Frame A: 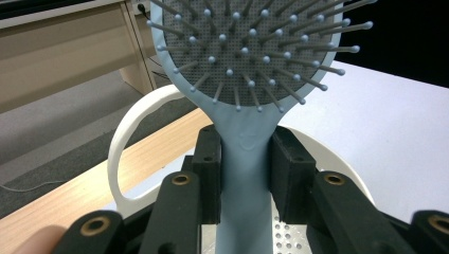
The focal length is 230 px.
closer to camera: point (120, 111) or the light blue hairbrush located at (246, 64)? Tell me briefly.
The light blue hairbrush located at (246, 64), I think.

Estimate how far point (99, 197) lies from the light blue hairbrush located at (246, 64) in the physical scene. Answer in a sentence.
That's roughly 11.5 in.

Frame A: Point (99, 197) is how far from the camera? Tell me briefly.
Around 11.5 in.

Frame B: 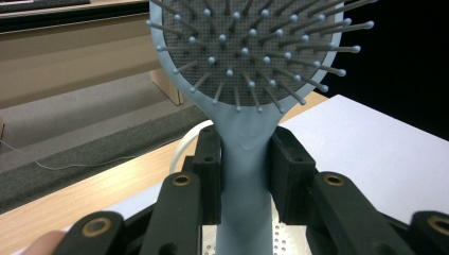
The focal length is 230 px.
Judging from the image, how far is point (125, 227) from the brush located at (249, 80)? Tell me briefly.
About 2.3 in.

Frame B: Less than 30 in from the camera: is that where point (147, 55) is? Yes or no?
No

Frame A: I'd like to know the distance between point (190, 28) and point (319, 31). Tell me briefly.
Approximately 1.7 in.

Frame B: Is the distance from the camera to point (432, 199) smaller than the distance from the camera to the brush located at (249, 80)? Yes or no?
No

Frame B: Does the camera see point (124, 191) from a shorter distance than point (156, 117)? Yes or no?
Yes

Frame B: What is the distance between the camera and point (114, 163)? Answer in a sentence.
The depth is 53.4 in.

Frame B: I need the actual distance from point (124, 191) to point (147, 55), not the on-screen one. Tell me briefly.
Best guess: 53.2 in.

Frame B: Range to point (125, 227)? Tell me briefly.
Approximately 2.4 in.

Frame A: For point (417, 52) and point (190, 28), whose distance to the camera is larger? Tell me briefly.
Point (417, 52), by depth.

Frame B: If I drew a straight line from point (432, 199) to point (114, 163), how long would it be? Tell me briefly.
Roughly 55.4 in.

